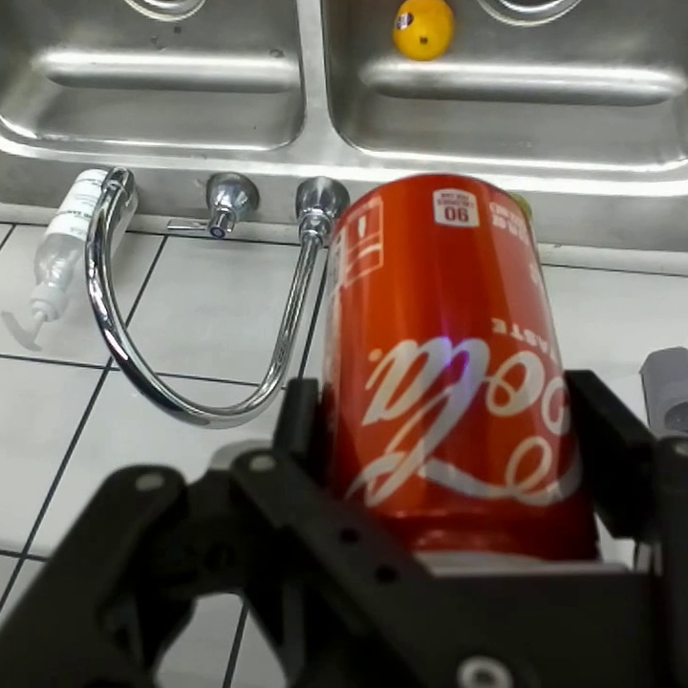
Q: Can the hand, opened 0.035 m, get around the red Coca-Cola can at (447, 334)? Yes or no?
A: No.
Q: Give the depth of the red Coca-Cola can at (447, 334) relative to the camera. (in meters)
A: About 0.141 m.
